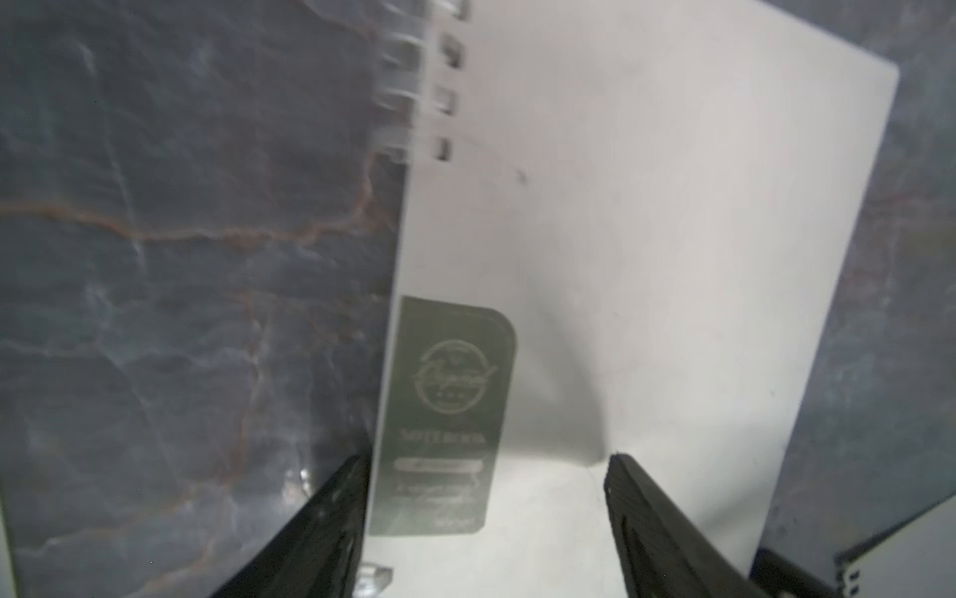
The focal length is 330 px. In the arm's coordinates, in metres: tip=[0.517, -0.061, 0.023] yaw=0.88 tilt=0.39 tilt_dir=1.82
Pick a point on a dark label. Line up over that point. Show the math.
Dark label: at (450, 413)
Going straight down, the gripper lands at: (477, 461)
Error right in the picture ~ -0.008 m
Error up in the picture ~ 0.016 m
Picture right, in the arm's axes = (cos(yaw), sin(yaw)) = (cos(0.88), sin(0.88)) = (0.637, 0.771)
Picture up, in the arm's axes = (-sin(yaw), cos(yaw)) = (-0.771, 0.637)
Move = error right * picture right + error up * picture up = -0.008 * (0.637, 0.771) + 0.016 * (-0.771, 0.637) = (-0.017, 0.004) m
New position = tip + move = (0.517, -0.061) + (-0.017, 0.004) = (0.500, -0.057) m
Length of the move = sqrt((-0.017)**2 + 0.004**2) = 0.017 m
Already lined up (within 0.02 m)? 0.017 < 0.02, so yes
